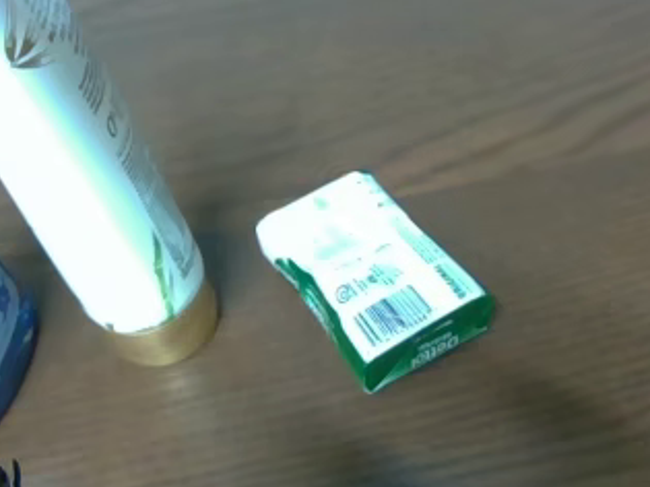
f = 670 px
<question>Point (40, 126): less than 30 centimetres from camera? Yes or no?</question>
<answer>yes</answer>
<question>What's the depth of point (261, 27) in this frame? Give it in cm. Round it.</question>
<answer>around 45 centimetres</answer>
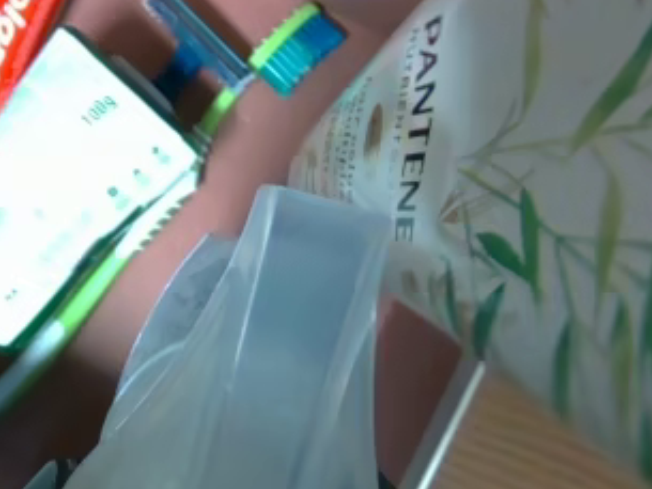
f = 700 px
<question>Point (182, 188): less than 50 centimetres from camera? Yes or no?</question>
<answer>yes</answer>
<question>What's the depth of point (531, 440) in this frame? Give it in cm. Round it.</question>
<answer>around 26 centimetres</answer>
